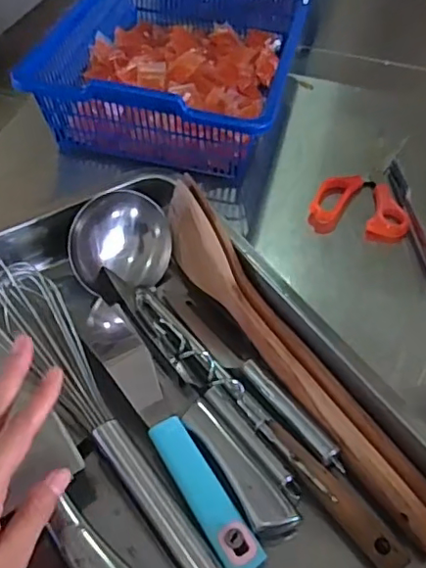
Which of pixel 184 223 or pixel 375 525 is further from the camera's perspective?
pixel 184 223

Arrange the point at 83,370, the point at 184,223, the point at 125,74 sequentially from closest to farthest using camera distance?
the point at 83,370 → the point at 184,223 → the point at 125,74

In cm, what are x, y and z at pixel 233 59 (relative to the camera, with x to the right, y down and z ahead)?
(2.7, -28.4, 72.7)

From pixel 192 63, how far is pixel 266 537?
523mm

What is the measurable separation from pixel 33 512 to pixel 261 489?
6.02 inches

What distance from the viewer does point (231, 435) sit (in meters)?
0.42

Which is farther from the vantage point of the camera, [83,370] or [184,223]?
[184,223]

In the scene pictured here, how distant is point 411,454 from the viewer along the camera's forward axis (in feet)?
1.30

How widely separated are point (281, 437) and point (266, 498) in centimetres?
4.8

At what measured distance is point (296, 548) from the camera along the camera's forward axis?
0.38m

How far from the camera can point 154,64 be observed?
2.197 feet

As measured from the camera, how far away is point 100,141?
64.5 centimetres

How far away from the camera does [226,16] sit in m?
0.79

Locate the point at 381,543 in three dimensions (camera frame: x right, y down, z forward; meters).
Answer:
(0.112, 0.172, 0.368)

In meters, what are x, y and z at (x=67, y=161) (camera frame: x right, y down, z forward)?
(-0.169, -0.142, 0.669)

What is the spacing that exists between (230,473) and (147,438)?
6.5cm

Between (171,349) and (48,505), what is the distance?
0.17 meters

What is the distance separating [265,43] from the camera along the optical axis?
2.547ft

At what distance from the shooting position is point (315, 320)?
45.2 centimetres

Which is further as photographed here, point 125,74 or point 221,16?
point 221,16

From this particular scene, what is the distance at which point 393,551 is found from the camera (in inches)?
14.37

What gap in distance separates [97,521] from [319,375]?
0.19 meters

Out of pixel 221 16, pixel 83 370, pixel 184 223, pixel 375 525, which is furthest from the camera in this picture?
pixel 221 16
